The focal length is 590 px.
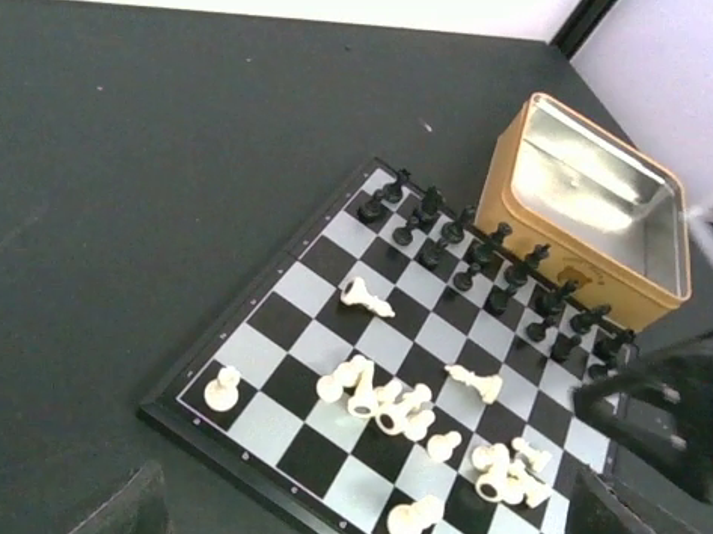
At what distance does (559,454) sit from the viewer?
0.388 metres

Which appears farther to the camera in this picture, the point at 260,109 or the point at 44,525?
the point at 260,109

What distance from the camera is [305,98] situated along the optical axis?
525mm

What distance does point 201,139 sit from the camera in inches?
17.69

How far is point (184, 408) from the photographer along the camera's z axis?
1.022 feet

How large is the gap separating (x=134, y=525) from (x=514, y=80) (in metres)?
0.700

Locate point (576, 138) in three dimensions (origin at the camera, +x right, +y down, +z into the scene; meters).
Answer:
(0.222, -0.129, 0.597)

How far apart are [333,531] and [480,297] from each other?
0.687ft

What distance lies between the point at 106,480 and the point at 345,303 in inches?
6.90

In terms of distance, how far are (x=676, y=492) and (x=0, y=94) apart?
559 millimetres

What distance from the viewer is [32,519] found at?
0.889ft

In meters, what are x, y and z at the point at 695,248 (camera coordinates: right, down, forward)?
(0.380, -0.021, 0.652)

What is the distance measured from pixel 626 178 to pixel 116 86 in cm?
48.5

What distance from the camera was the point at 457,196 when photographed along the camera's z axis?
527 millimetres

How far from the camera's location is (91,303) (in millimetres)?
342

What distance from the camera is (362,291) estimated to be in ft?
1.263

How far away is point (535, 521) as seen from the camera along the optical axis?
35.2 cm

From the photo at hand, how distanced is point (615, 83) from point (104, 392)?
0.742 m

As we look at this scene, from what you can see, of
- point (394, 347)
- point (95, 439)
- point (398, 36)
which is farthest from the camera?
point (398, 36)

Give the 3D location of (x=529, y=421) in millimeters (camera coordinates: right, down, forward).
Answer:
(118, 105, 393)

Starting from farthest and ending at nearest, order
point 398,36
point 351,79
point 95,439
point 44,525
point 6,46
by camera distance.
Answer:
point 398,36 → point 351,79 → point 6,46 → point 95,439 → point 44,525

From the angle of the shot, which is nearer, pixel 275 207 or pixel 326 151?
pixel 275 207
